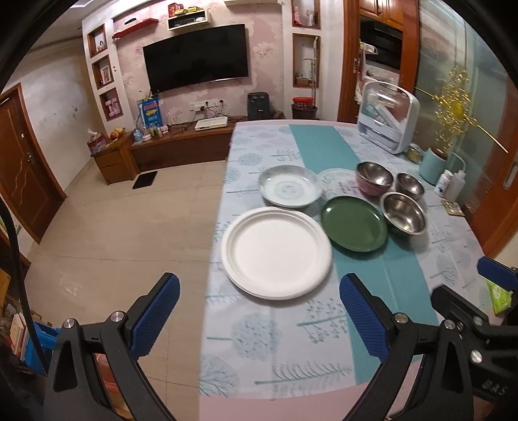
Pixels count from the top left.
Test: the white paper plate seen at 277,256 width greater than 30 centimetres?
No.
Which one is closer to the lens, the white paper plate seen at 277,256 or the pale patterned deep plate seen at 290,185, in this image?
The white paper plate is closest.
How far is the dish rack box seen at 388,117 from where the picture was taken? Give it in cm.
Its depth is about 62.1 centimetres.
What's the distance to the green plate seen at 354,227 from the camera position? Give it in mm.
438 millimetres or so.
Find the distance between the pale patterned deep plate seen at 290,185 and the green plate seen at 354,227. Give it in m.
approx 0.212 metres
